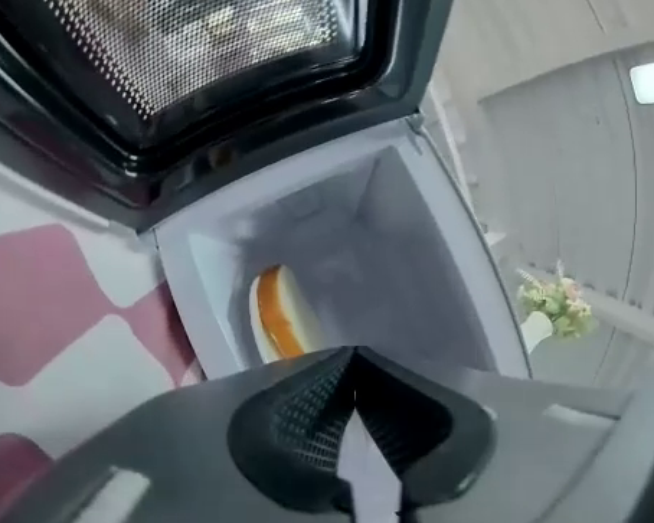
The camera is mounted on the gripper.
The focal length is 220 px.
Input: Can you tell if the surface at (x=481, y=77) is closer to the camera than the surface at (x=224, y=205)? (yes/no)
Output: No
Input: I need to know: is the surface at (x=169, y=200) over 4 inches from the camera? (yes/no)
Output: Yes
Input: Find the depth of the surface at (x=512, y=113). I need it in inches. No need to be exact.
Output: 50 inches
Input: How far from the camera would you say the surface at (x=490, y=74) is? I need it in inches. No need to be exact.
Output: 46 inches
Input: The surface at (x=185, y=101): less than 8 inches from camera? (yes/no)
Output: Yes
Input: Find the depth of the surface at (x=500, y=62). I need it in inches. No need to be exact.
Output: 40 inches
